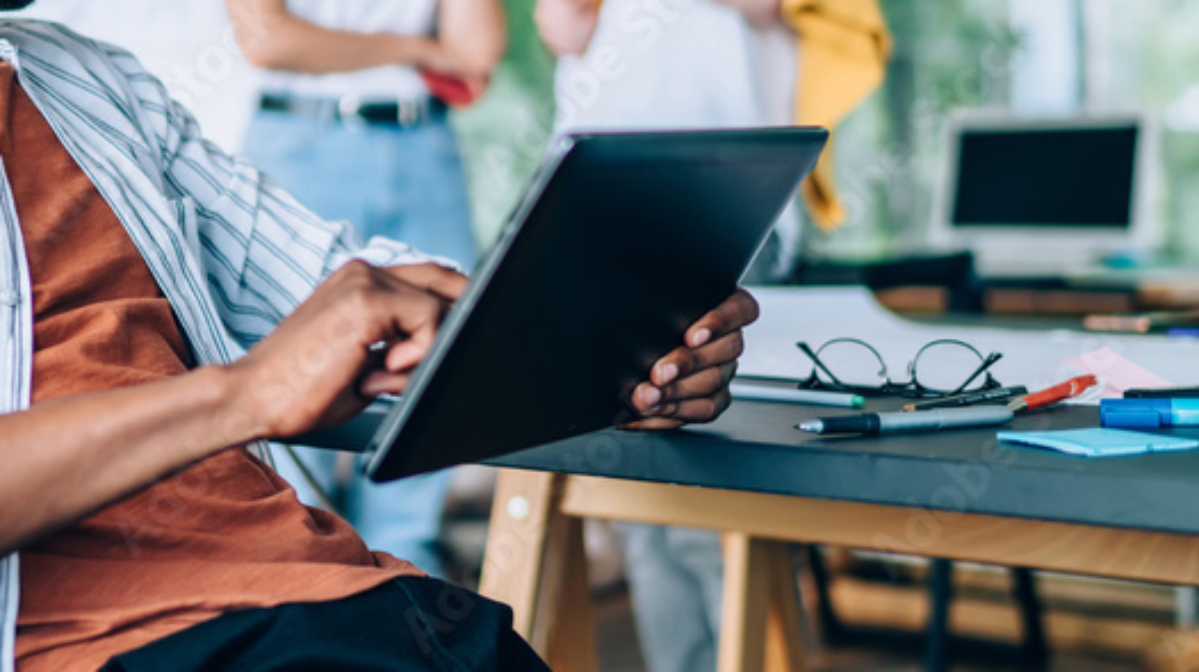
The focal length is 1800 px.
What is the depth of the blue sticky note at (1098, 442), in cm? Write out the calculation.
Edges: (999, 442), (1198, 442)
Actual span ≈ 11.4 cm
Apparent span = 1198 − 999 = 199 px
Depth = focal length × actual span ÷ apparent span = 1800 × 11.4 ÷ 199 = 103.1 cm
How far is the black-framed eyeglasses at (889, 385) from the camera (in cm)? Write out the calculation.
Edges: (798, 381), (1000, 381)
Actual span ≈ 15.1 cm
Apparent span = 1000 − 798 = 202 px
Depth = focal length × actual span ÷ apparent span = 1800 × 15.1 ÷ 202 = 134.6 cm
